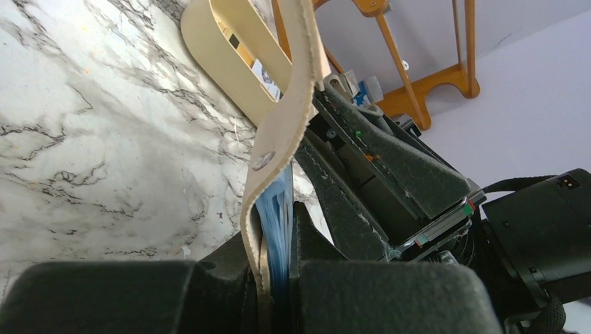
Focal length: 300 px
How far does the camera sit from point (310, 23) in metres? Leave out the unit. 0.07
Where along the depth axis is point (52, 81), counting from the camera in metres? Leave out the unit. 0.17
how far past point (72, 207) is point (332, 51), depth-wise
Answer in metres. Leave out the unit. 0.56
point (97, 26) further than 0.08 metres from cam Yes.
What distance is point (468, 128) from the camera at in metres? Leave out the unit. 0.78
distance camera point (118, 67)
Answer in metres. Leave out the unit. 0.21
